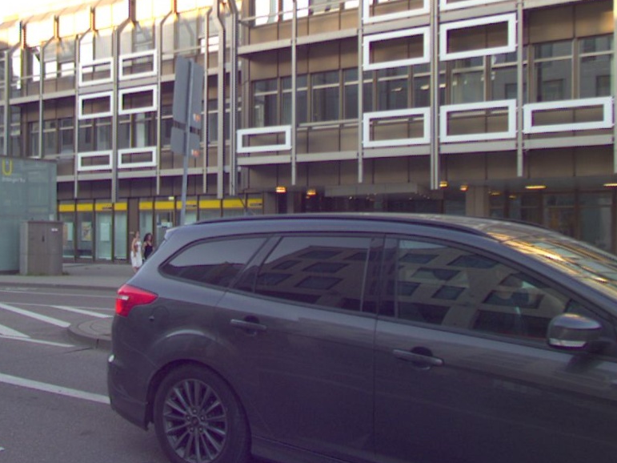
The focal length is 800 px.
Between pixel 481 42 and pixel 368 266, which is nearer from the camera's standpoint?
pixel 368 266

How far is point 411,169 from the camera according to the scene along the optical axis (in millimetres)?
27269

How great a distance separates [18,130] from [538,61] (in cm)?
2896

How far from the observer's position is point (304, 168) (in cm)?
2908

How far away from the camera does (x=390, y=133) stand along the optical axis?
27.6 meters

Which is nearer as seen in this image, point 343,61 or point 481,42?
point 481,42

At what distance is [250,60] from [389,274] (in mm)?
27123

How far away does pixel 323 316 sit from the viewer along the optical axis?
4060 millimetres

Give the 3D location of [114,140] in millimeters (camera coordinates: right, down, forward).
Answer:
(-8807, -3999, 35267)

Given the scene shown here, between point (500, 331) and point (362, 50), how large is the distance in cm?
2324

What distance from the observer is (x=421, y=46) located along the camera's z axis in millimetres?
27202

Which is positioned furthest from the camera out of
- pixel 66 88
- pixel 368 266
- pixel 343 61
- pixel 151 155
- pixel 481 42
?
pixel 66 88

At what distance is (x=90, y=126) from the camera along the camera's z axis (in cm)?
4117

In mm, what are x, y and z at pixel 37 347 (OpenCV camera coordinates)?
(-3105, 1298, 8816)

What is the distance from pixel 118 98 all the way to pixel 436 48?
15.6 m

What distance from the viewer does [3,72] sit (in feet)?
138

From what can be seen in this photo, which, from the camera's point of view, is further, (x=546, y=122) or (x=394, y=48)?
(x=394, y=48)

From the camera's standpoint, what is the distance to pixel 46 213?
28.2m

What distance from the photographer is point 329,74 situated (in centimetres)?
2908

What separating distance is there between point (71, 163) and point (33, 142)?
139 inches

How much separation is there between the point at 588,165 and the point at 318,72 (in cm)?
939

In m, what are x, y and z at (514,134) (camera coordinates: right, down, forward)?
(5.90, -2.78, 24.75)

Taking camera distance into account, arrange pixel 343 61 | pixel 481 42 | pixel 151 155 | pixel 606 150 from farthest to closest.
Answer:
pixel 151 155 → pixel 343 61 → pixel 481 42 → pixel 606 150
